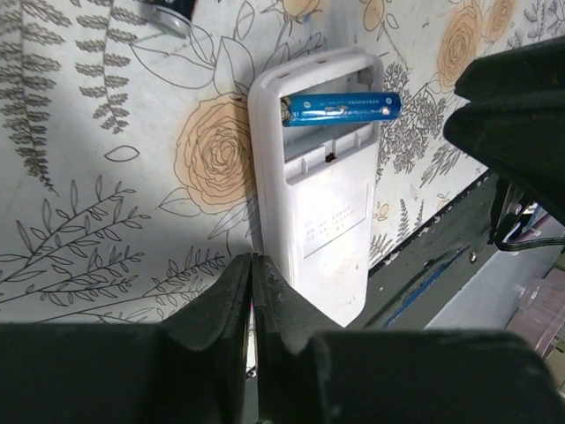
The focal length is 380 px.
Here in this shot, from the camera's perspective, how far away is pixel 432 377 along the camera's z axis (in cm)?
3.2

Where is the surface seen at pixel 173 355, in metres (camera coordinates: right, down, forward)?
(-0.012, 0.015, 0.039)

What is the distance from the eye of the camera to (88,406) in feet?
0.092

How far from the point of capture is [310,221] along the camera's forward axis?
14.1 cm

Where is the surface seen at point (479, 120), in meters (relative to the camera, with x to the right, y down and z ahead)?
(0.059, -0.028, 0.119)

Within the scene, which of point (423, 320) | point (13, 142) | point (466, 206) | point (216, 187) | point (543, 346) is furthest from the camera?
point (543, 346)

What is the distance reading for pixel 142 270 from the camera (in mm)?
120

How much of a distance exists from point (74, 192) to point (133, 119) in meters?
0.025

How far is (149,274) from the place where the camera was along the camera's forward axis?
0.123m

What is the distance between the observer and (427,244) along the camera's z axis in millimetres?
276

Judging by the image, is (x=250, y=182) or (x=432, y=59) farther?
(x=432, y=59)

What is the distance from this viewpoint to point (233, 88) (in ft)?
0.387

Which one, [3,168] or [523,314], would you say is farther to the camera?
[523,314]

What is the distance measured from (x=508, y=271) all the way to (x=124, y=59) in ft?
1.715

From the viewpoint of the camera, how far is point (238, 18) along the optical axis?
0.360 feet

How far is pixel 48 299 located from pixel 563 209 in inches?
6.20

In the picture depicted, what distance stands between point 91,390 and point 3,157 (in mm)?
77
